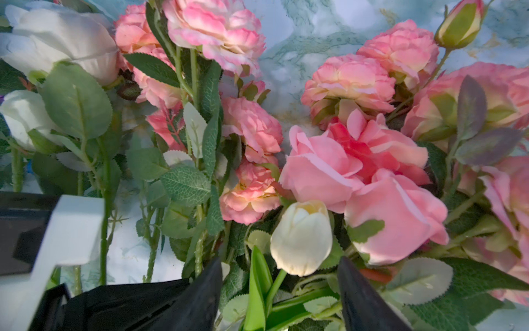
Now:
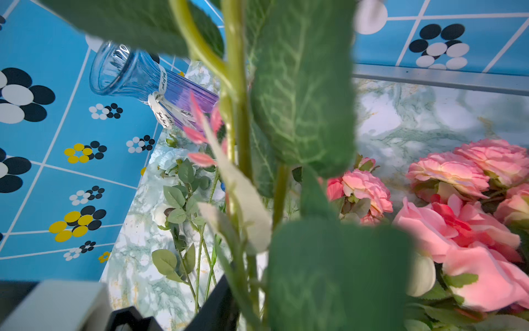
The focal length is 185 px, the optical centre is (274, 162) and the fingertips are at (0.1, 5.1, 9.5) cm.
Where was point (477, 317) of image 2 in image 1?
[387, 275]
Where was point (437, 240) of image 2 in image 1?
[334, 182]
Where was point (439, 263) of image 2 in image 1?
[339, 214]
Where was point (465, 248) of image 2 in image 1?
[369, 185]
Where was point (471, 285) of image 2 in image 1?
[377, 236]
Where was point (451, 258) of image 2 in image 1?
[353, 203]
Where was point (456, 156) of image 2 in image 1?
[357, 57]
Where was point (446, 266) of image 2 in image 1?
[347, 216]
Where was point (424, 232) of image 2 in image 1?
[317, 173]
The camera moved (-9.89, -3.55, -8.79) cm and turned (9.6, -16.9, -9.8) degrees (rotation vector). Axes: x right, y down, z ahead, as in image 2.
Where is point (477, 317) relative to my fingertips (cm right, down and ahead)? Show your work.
Same point in image 1: (387, 275)
Lens distortion: small
Without the rotation = (387, 275) rotated by (-9.6, 16.9, 9.8) degrees = (475, 401)
Parallax in y = 401 - 317 = 84 px
Pixels from centre = 401 - 162 = 239 px
Depth = (focal length * move down - pixels from centre * move ahead) / parallax = (185 * (-3.55) - 239 * (-8.79)) / 84 = (-656.75 - (-2100.81)) / 84 = 1444.06 / 84 = 17.2 cm
Right of the camera: about 18.9 cm
Down from the camera: about 13.7 cm
From the fingertips = (right, down, depth) - fingertips = (18.9, 13.7, 17.2) - (0.1, 5.1, 9.5) = (18.8, 8.6, 7.7) cm
Would the fingertips close on that exact spot? no
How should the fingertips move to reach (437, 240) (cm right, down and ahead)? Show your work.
Same point in image 1: (334, 182)
Lens distortion: small
Without the rotation = (334, 182) rotated by (-9.6, 16.9, 9.8) degrees = (399, 238)
Parallax in x = 399 - 437 = -38 px
Pixels from centre = 399 - 274 = 125 px
Depth = (focal length * move right - pixels from centre * move ahead) / parallax = (185 * (-9.89) - 125 * (-8.79)) / (-38) = (-1829.65 - (-1098.75)) / (-38) = -730.9 / (-38) = 19.2 cm
Right of the camera: about 16.9 cm
Down from the camera: about 7.7 cm
From the fingertips = (right, down, depth) - fingertips = (16.9, 7.7, 19.2) - (0.1, 5.1, 9.5) = (16.8, 2.6, 9.7) cm
Would the fingertips close on that exact spot? no
